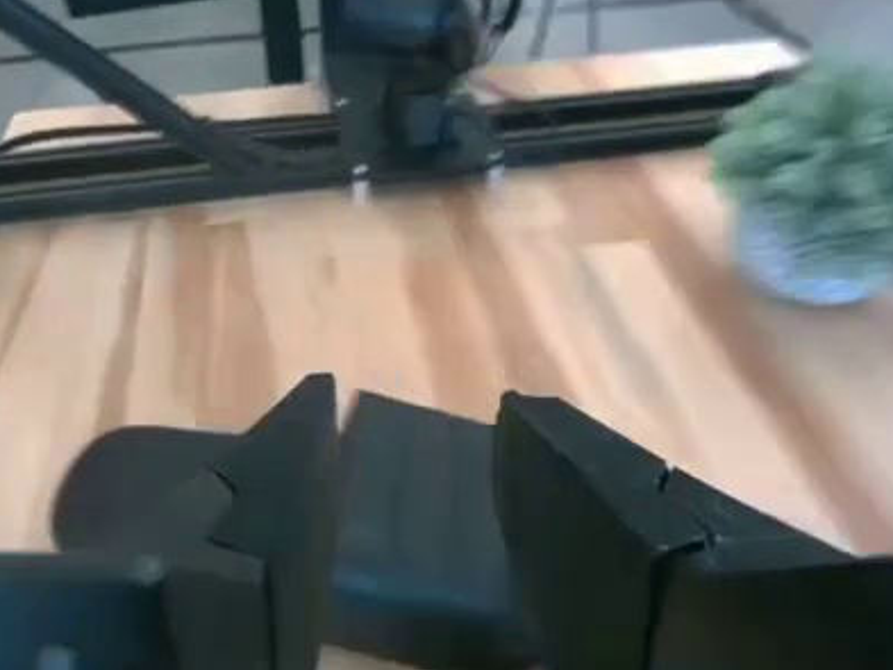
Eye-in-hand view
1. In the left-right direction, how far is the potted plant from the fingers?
About 26.2 cm right.
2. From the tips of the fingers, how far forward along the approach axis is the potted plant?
I'd say 28.3 cm.
